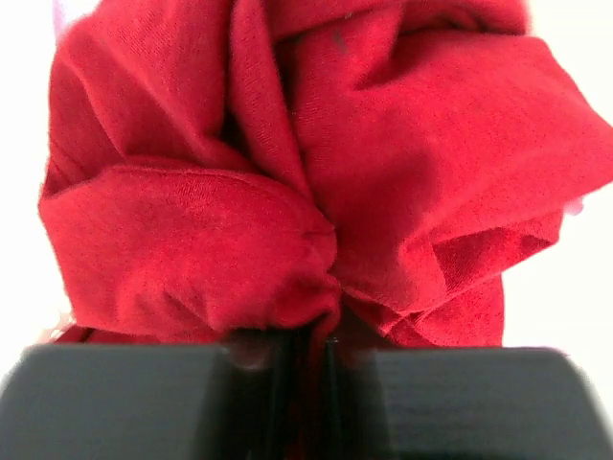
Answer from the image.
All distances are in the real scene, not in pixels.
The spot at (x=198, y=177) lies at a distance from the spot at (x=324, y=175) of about 0.035 meters.
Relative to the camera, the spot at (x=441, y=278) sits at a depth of 0.112 meters.
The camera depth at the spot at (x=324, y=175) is 0.108 meters.
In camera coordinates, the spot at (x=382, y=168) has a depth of 0.106 meters.
